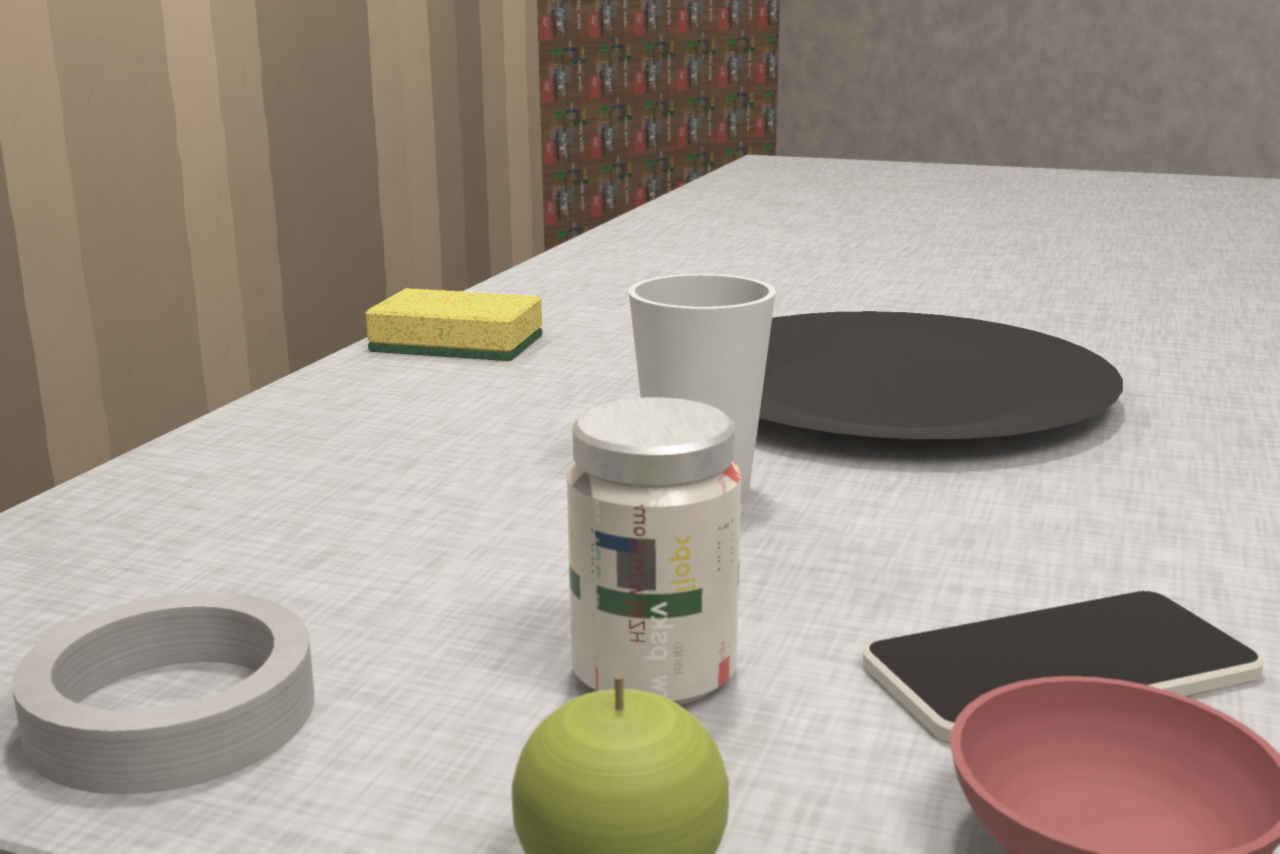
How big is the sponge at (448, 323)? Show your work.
True size ≈ 12.1 cm
Opposite edges: (366, 319), (541, 329)
Size in the image = √((541 - 366)² + (329 - 319)²) = 175 px
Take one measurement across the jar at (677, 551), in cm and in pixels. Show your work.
True size ≈ 6.1 cm
Opposite edges: (569, 551), (739, 551)
Size in the image = 739 - 569 = 170 px
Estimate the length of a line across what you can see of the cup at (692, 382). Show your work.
True size ≈ 6.0 cm
Opposite edges: (638, 375), (761, 391)
Size in the image = √((761 - 638)² + (391 - 375)²) = 124 px
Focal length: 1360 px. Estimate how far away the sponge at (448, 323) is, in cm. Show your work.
Distance from the camera = focal length × true size / size in the image = 1360 × 12.1 / 175 = 94.0 cm
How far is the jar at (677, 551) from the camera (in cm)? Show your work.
Distance from the camera = focal length × true size / size in the image = 1360 × 6.1 / 170 = 48.8 cm
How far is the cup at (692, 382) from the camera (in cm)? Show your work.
Distance from the camera = focal length × true size / size in the image = 1360 × 6.0 / 124 = 65.8 cm
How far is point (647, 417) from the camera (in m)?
0.491
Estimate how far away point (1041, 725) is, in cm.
44.8
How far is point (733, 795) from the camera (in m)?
0.445
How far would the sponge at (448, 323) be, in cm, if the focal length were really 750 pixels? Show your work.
Distance from the camera = focal length × true size / size in the image = 750 × 12.1 / 175 = 51.9 cm
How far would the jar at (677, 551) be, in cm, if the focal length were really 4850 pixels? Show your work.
Distance from the camera = focal length × true size / size in the image = 4850 × 6.1 / 170 = 174.0 cm
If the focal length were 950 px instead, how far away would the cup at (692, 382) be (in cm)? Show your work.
Distance from the camera = focal length × true size / size in the image = 950 × 6.0 / 124 = 46.0 cm
